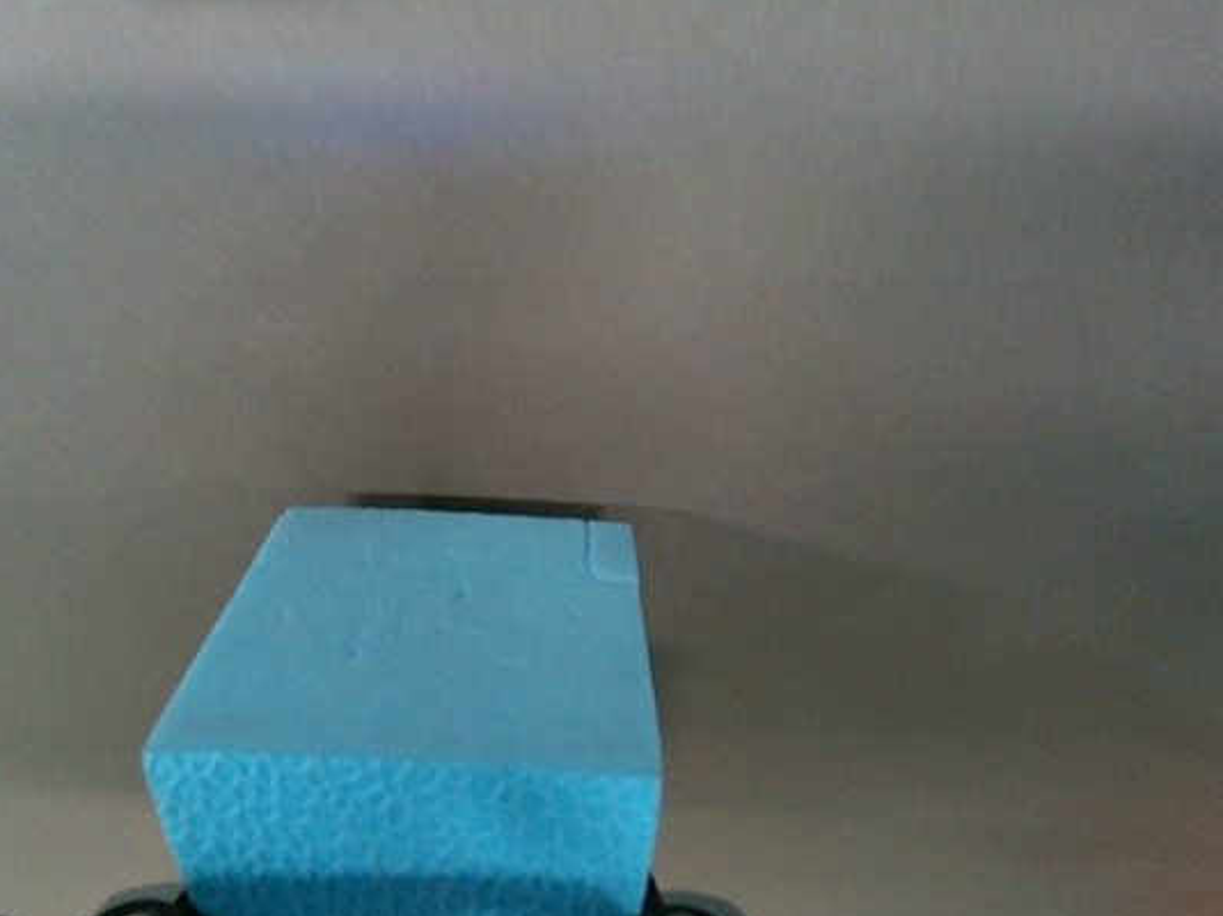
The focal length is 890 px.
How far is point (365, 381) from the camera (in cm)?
15.0
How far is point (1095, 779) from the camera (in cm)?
17.8
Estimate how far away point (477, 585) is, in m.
0.129
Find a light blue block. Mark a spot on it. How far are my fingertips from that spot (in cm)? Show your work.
Where the fingertips would meet: at (441, 869), depth: about 16.4 cm
Light blue block: at (401, 754), depth: about 9.9 cm
Forward = object depth - fingertip depth = 9.9 - 16.4 = -6.5 cm
Right of the fingertips: about 0.0 cm
Down from the fingertips: about -3.8 cm
Total distance = sqrt(forward^2 + right^2 + down^2) = sqrt((-6.5)^2 + 0.0^2 + (-3.8)^2) = 7.5 cm
